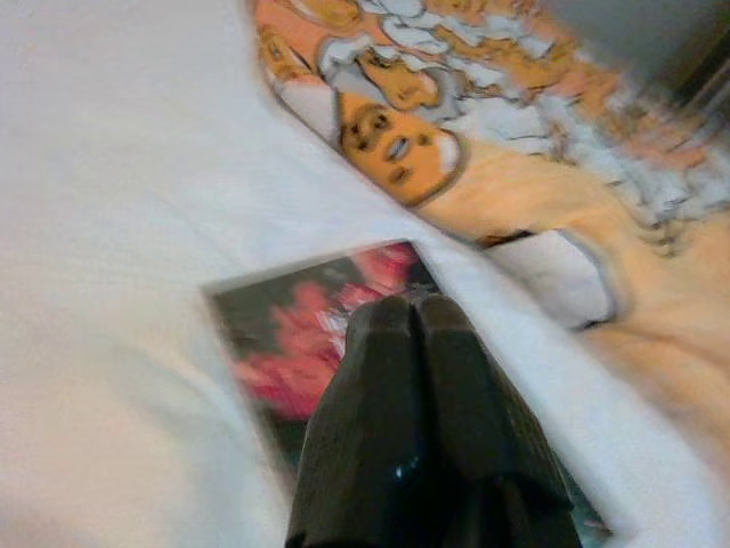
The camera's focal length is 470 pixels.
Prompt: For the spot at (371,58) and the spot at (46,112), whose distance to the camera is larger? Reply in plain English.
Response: The spot at (371,58) is further.

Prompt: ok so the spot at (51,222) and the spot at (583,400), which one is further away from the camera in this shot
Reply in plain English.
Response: The spot at (583,400), I'd say.

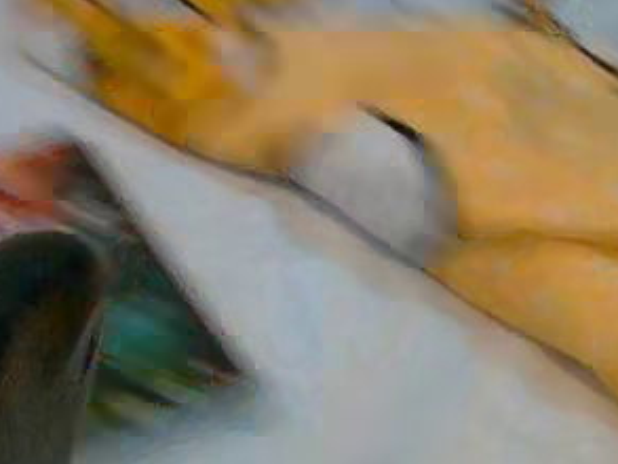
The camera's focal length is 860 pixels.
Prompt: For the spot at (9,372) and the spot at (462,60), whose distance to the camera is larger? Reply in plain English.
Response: The spot at (462,60) is further.

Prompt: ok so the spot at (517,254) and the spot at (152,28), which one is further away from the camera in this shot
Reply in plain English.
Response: The spot at (152,28), I'd say.

